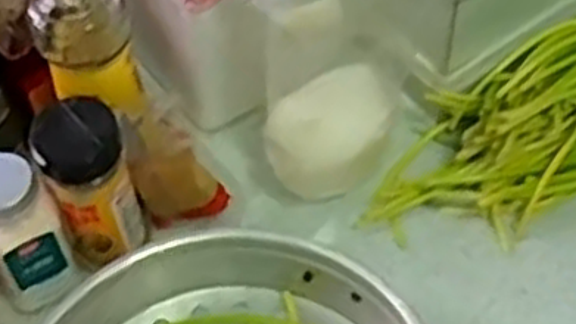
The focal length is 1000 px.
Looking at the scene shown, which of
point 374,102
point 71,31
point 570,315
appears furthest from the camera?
point 374,102

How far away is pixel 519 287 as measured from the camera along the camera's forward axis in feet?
2.217

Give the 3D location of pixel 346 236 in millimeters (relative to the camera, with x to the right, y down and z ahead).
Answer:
(41, 52, 699)

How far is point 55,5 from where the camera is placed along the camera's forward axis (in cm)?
58.0

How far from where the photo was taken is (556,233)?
70.5 cm

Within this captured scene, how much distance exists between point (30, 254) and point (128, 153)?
0.094 m

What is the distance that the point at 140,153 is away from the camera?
0.669 metres

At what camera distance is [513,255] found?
0.698 meters

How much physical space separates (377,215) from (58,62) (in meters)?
0.251

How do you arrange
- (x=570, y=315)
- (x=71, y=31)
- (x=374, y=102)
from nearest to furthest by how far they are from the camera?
(x=71, y=31)
(x=570, y=315)
(x=374, y=102)

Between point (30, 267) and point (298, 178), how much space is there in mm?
190

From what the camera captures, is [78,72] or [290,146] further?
[290,146]

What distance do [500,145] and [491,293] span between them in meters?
0.102

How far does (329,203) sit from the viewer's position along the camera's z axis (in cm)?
72.7

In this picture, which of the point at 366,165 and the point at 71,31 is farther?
the point at 366,165

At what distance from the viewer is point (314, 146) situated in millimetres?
689

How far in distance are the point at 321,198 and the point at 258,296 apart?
3.34 inches

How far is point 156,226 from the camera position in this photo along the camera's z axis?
713 mm

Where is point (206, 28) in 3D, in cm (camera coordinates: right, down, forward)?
(-5.6, -9.2, 68.8)

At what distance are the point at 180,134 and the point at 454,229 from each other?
207 millimetres

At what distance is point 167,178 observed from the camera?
674mm

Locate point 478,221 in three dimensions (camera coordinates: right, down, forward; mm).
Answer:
(135, 42, 716)

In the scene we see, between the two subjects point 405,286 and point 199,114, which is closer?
point 405,286
